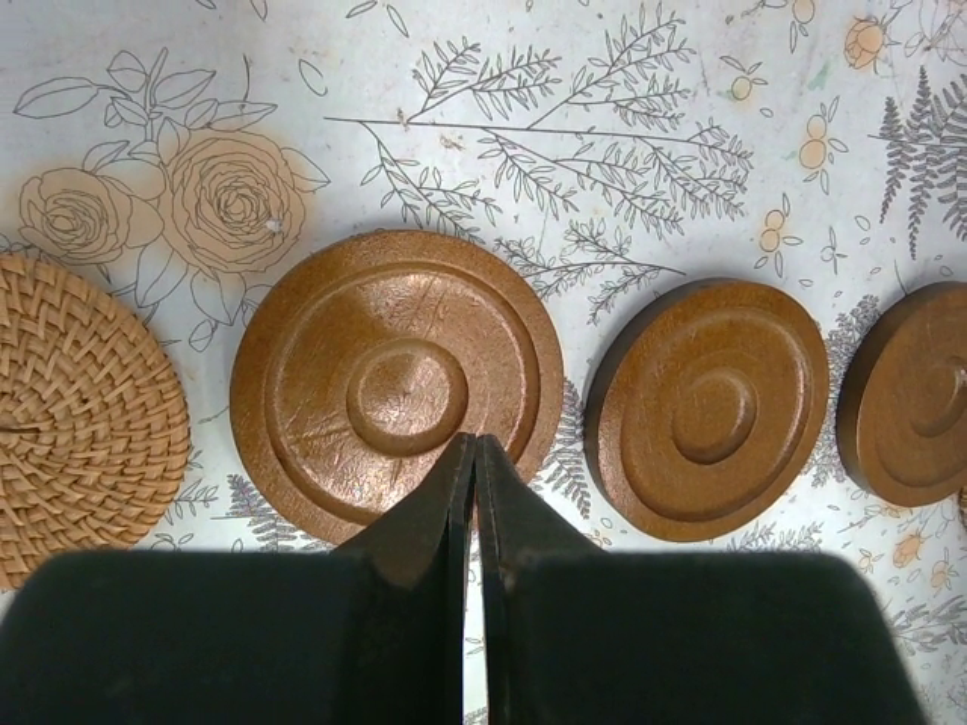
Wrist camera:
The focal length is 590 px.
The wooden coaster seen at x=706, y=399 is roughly 107 millimeters across.
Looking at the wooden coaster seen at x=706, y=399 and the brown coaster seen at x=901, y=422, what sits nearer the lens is the wooden coaster.
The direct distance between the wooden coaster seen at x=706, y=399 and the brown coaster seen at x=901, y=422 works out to 112 millimeters.
